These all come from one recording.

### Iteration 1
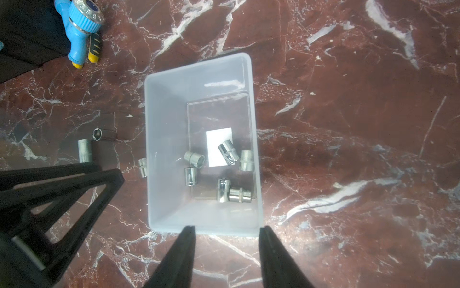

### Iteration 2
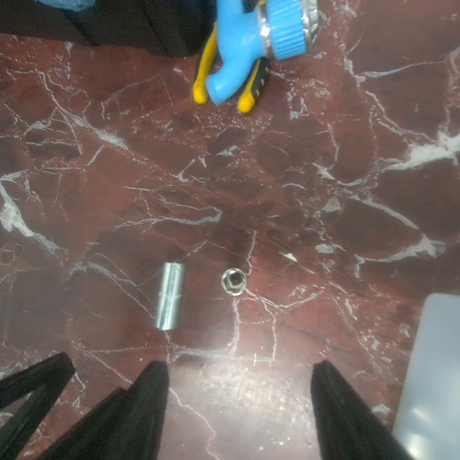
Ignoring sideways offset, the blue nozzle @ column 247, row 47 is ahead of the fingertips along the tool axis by one hundred fifty-three millimetres.
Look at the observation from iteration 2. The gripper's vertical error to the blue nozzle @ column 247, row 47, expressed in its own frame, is one hundred twelve millimetres up.
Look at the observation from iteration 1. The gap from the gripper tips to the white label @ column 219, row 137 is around one hundred thirty-four millimetres.
